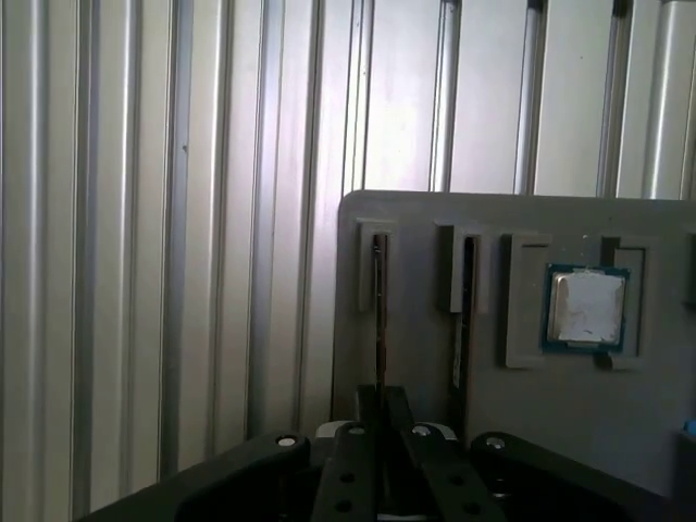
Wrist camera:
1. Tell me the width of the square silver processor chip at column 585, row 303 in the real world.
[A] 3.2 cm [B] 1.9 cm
A
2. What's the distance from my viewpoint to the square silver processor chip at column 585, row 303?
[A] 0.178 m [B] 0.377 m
A
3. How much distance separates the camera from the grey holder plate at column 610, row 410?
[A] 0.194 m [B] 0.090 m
A
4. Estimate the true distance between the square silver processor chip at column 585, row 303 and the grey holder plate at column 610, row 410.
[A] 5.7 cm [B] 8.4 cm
A
